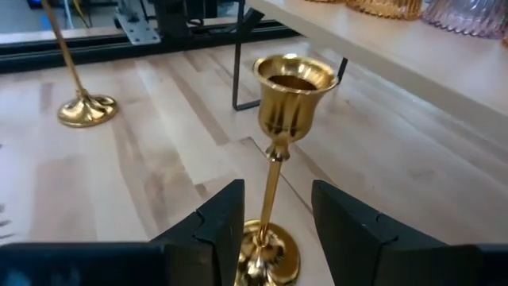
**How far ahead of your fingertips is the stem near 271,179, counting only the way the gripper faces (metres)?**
0.026m

